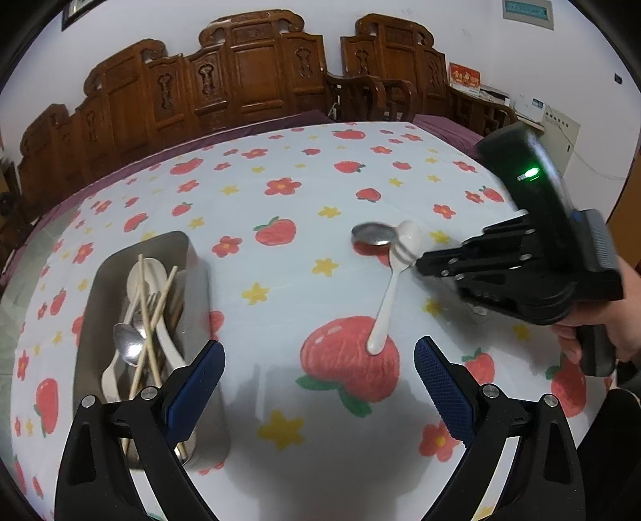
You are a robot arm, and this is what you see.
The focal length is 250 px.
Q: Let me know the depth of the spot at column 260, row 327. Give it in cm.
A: 20.4cm.
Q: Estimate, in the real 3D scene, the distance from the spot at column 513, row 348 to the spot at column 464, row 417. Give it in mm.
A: 180mm.
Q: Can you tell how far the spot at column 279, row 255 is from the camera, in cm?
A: 25.9cm.
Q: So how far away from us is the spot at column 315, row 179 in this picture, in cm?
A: 36.6cm.
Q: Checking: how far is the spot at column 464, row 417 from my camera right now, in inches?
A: 2.4in.
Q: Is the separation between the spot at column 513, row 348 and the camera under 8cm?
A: No.
